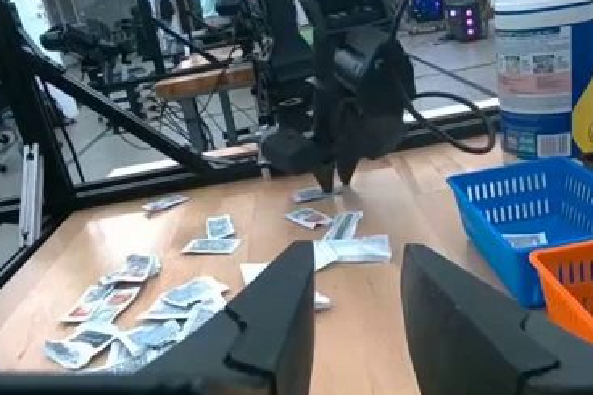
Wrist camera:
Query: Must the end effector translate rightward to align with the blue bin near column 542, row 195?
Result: yes
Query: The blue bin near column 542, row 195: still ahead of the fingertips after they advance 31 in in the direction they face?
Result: no
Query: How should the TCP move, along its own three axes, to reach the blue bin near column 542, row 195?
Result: 8.2 in right, 4.9 in down, 14.5 in forward
